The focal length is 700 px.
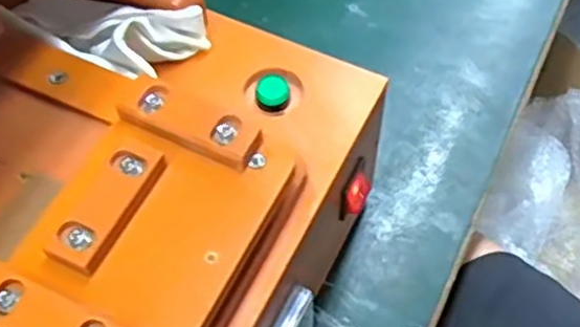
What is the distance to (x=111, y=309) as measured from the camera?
0.256 m

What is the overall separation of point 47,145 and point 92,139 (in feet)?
0.063

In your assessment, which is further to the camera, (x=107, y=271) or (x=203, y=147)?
(x=203, y=147)

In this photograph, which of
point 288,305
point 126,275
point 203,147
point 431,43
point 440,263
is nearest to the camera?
point 126,275

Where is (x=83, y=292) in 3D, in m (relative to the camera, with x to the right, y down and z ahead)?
(-0.075, 0.047, 0.259)

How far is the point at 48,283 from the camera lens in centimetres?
26.1

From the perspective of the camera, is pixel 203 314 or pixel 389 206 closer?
pixel 203 314

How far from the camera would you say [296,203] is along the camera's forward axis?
0.317 meters

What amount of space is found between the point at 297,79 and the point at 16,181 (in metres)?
0.141

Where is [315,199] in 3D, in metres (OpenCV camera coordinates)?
(0.012, 0.016, 0.319)

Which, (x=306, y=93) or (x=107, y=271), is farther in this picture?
(x=306, y=93)

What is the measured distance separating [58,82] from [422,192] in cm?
23.9

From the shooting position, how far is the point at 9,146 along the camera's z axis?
0.309 m

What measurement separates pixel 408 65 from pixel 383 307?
189mm

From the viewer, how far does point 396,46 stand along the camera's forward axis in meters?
0.524

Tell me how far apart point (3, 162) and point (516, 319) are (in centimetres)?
33.3

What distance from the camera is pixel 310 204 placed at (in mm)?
318

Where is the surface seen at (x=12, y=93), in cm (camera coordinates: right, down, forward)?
(-12.3, -3.1, 32.2)

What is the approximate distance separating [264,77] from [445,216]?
0.533 feet

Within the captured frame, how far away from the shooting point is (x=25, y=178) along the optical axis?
300mm

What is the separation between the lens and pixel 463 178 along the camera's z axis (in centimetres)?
46.3

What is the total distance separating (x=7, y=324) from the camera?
25.3 cm

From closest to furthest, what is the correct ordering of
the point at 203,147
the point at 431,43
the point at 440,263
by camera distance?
the point at 203,147 < the point at 440,263 < the point at 431,43
